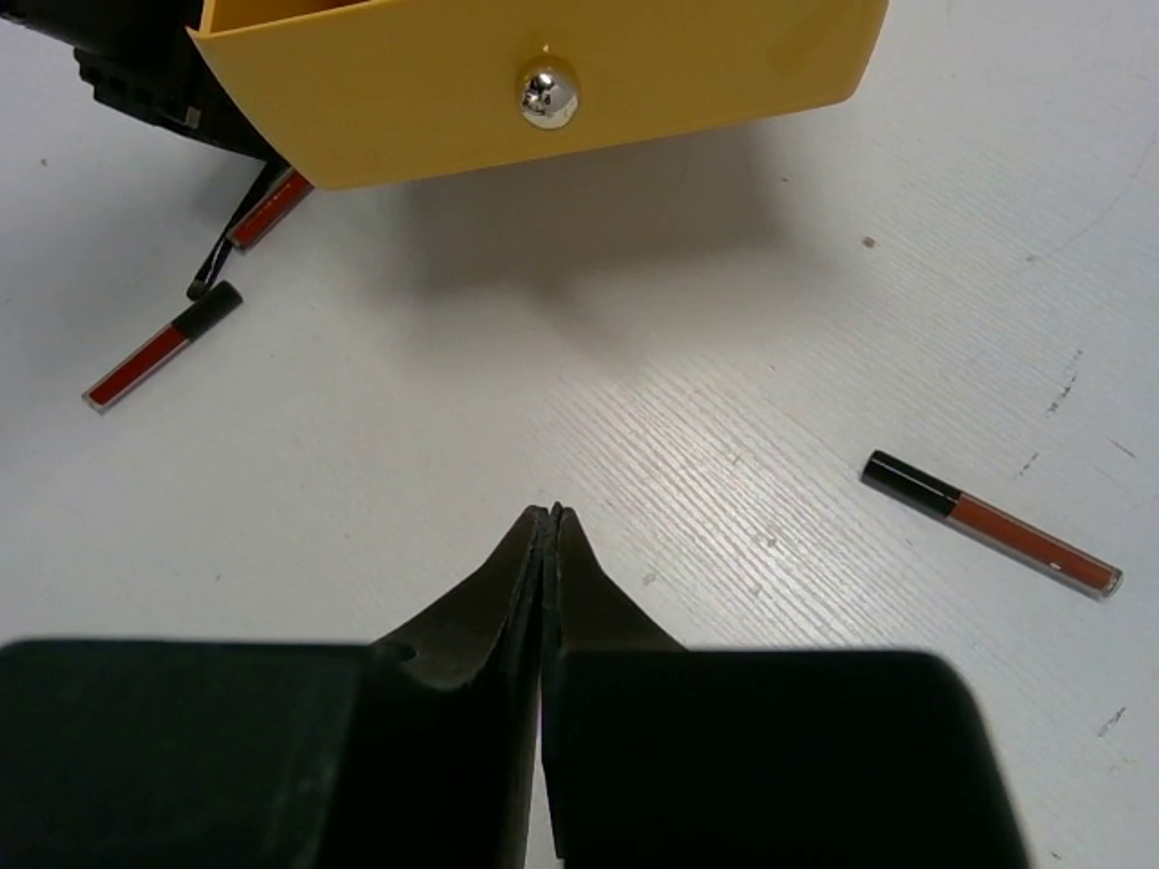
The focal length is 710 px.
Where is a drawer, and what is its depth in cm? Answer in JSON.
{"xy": [372, 91], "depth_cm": 24.5}
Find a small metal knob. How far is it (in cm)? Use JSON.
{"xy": [549, 100], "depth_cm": 23.7}
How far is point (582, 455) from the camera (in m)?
0.34
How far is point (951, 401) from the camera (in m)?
0.32
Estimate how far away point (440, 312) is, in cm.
38.2
